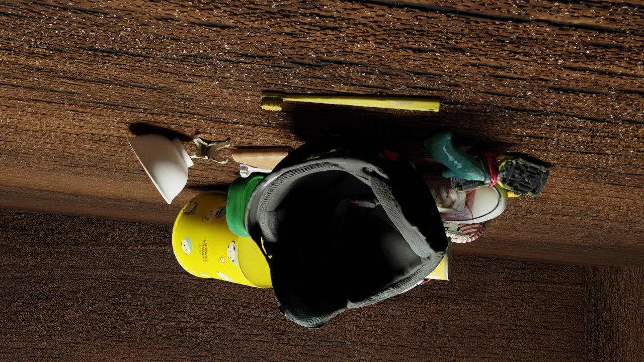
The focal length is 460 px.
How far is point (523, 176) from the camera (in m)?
0.66
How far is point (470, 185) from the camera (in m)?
0.63
